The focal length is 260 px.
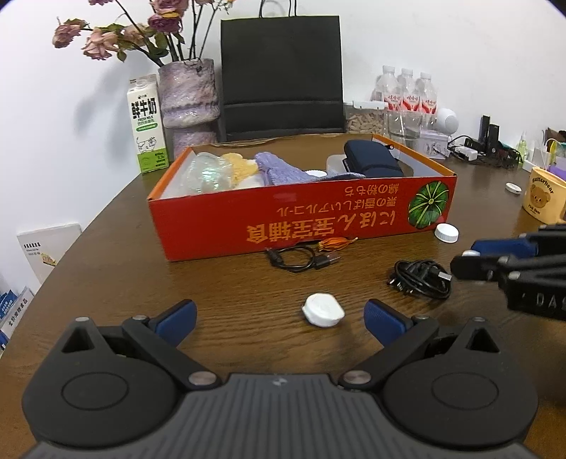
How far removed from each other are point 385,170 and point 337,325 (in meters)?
0.204

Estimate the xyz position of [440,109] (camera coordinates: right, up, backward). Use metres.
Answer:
(0.466, 0.372, -0.606)

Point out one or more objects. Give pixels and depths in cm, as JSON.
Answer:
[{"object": "red box", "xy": [301, 215], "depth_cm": 24.9}, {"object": "table", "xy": [124, 268], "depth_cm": 25.6}]

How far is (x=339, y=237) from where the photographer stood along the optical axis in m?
0.271

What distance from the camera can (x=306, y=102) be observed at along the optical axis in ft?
1.699

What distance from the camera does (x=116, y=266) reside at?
10.23 inches

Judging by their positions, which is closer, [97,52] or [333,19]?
[97,52]

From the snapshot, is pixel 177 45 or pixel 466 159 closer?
pixel 177 45

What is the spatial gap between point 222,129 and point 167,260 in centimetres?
45.7

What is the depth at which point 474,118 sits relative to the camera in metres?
0.651

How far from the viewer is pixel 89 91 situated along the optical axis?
1.710 feet

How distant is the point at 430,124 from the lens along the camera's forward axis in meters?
0.608

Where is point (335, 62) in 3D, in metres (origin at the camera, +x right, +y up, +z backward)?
(0.115, 0.369, -0.464)

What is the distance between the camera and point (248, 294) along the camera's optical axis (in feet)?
0.723

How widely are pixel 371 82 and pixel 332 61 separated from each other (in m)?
0.197

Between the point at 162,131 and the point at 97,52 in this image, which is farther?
the point at 162,131

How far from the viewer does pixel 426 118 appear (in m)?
0.596

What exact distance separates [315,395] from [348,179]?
21.1 centimetres
